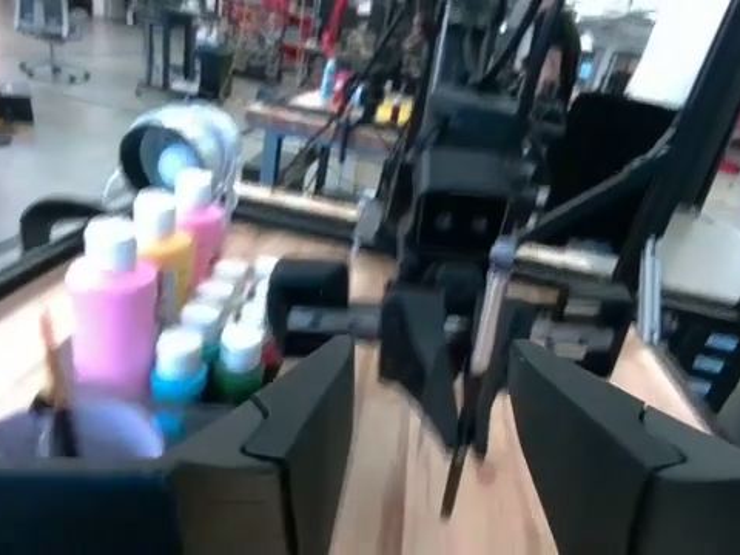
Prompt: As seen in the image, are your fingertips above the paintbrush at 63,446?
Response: Yes.

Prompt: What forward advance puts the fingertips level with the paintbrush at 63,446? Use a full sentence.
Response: The paintbrush at 63,446 lies ahead of the gripper tips, along the gripper axis, by 3.1 in.

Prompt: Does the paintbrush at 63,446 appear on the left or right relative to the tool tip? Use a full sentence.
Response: To line up with the paintbrush at 63,446, the gripper must shift left.

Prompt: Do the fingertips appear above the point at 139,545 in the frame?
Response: Yes.

